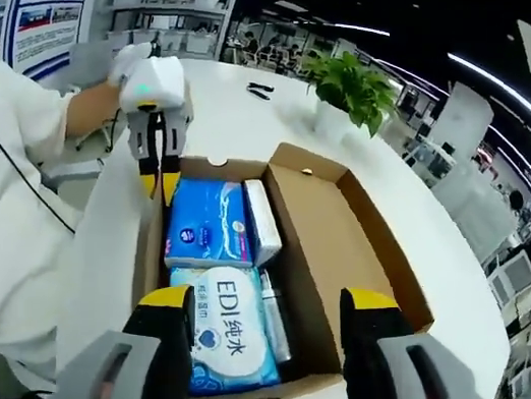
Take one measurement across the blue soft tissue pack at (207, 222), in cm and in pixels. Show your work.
Real size ≈ 9.0 cm
Opposite edges: (170, 222), (244, 222)
Apparent size = 244 - 170 = 74 px
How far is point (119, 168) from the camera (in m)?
0.344
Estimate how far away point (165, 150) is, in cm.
24.4
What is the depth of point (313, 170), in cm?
35.1
